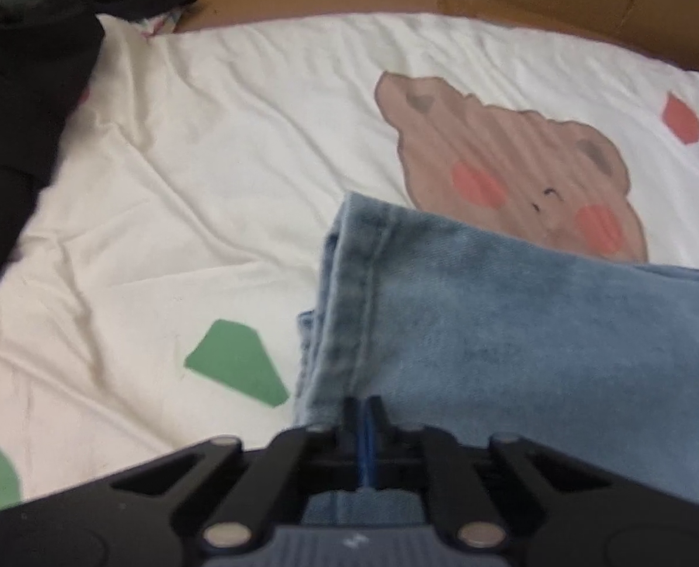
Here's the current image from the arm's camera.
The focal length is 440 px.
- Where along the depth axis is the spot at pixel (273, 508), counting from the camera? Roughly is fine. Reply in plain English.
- From where the picture was taken, the spot at pixel (273, 508) is about 66 millimetres away.
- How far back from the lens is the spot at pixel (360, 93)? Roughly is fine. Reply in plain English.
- The z-distance from the camera to the spot at pixel (360, 93) is 293 millimetres.
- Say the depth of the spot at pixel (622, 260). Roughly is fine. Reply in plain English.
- The scene depth at the spot at pixel (622, 260) is 250 millimetres.
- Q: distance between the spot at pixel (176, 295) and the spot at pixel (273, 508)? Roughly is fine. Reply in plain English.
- The 3D distance between the spot at pixel (176, 295) and the spot at pixel (273, 508) comes to 191 millimetres.
